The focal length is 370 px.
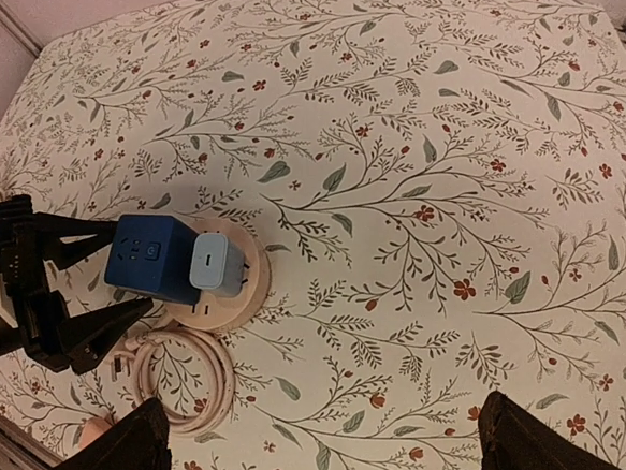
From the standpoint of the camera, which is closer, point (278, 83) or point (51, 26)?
point (278, 83)

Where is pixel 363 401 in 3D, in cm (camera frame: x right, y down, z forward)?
(4.0, 13.5, 27.4)

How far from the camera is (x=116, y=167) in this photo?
0.411m

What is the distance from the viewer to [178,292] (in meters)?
0.272

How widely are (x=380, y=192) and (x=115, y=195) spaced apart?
30.6 centimetres

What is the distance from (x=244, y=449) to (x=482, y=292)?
244 mm

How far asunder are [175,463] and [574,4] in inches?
30.01

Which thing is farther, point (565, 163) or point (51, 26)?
point (51, 26)

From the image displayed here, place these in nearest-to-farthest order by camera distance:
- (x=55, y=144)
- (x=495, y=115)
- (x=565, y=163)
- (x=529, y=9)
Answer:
(x=565, y=163) → (x=495, y=115) → (x=529, y=9) → (x=55, y=144)

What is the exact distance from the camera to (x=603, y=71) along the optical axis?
1.073 feet

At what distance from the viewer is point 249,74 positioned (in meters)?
0.415

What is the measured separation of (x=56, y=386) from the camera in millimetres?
329

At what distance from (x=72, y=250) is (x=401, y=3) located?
48.2cm

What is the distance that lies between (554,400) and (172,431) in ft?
1.114

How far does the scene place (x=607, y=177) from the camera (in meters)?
0.288

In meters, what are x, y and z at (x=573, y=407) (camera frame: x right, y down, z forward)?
(0.220, 0.147, 0.232)

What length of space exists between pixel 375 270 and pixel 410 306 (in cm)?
4.3

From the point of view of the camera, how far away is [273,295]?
0.318 m

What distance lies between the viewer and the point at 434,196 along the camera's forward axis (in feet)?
1.048

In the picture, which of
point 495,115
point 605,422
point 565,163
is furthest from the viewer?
point 495,115

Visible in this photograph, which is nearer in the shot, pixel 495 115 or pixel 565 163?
pixel 565 163

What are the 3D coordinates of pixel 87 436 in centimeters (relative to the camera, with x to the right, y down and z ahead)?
(-22.2, 19.7, 27.6)

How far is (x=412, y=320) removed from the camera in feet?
0.944
